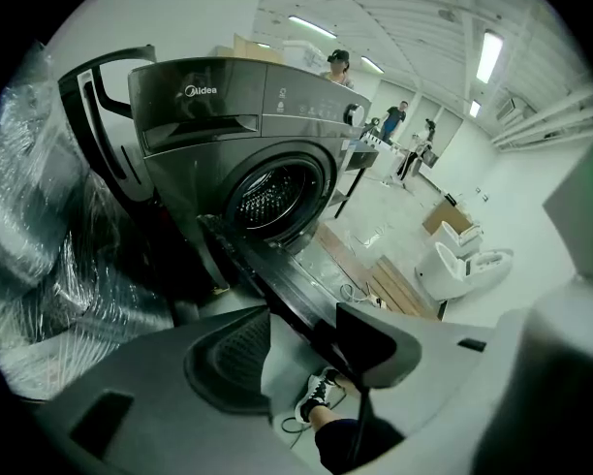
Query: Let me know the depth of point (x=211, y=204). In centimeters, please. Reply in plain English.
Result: 29 centimetres.
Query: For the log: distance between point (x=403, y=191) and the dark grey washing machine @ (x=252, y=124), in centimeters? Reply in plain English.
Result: Roughly 364 centimetres.
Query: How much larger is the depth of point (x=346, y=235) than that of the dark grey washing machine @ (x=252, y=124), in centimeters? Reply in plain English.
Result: Point (x=346, y=235) sits 132 centimetres further back.
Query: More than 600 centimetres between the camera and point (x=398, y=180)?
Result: no
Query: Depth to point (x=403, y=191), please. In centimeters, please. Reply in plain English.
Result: 274 centimetres.
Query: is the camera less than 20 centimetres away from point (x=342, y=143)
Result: no
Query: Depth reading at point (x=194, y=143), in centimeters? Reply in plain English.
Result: Estimated at 19 centimetres.
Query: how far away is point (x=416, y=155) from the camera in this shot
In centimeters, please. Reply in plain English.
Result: 237 centimetres, roughly.
